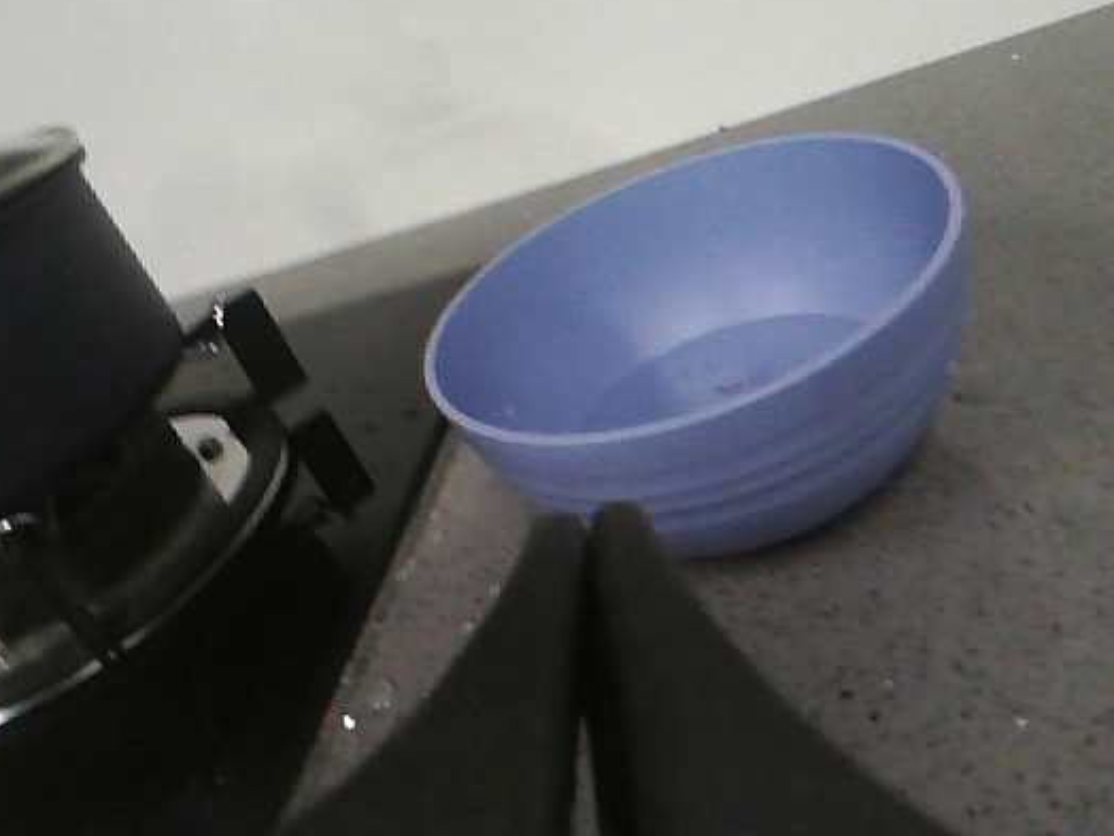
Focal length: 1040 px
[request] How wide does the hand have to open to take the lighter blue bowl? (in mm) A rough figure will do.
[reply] ~119 millimetres.
